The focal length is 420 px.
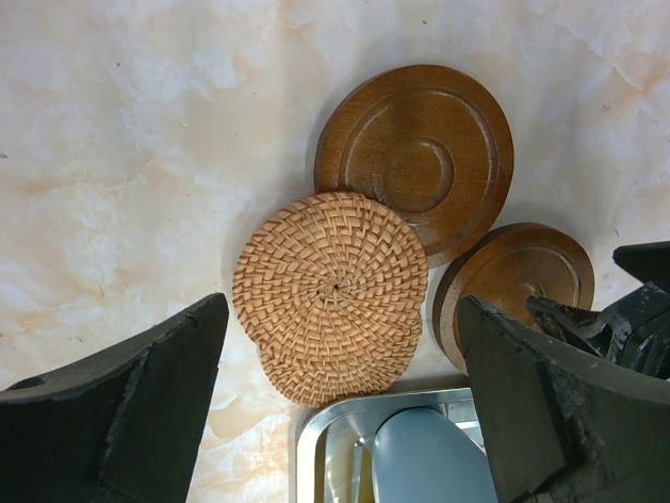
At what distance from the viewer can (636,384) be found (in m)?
0.072

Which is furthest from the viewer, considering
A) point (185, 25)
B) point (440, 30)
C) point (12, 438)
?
point (440, 30)

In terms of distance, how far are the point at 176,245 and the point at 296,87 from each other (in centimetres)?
10.2

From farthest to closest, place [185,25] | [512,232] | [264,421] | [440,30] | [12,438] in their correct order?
[264,421] → [512,232] → [440,30] → [185,25] → [12,438]

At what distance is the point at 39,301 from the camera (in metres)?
0.215

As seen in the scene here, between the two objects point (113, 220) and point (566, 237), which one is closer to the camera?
point (113, 220)

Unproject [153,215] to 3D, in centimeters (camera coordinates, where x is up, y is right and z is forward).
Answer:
(1.8, -9.2, 21.2)

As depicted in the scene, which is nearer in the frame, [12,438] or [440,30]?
[12,438]

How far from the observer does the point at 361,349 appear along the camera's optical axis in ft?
0.804

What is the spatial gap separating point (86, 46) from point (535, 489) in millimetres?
229

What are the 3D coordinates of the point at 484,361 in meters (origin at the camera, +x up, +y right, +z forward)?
(-0.032, 0.044, 0.121)

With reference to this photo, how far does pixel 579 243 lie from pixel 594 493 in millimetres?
233

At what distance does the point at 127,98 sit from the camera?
19.2 centimetres

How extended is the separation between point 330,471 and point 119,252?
0.203m

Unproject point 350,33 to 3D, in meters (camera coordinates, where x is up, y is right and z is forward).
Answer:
(0.106, 0.008, 0.201)

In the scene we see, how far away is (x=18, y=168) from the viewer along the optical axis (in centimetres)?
19.3

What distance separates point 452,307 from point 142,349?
19.5 cm

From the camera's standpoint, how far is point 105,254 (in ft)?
0.701

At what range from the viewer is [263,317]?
228 mm

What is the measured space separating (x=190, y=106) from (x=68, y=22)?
0.057 m

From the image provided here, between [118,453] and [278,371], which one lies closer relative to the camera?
[118,453]

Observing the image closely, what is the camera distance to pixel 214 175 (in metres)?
0.211

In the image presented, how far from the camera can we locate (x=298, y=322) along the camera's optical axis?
0.233 m
